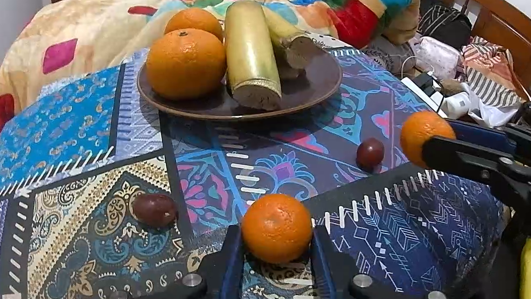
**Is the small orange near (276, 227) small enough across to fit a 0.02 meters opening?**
No.

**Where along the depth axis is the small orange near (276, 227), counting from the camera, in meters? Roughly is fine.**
0.11 meters.

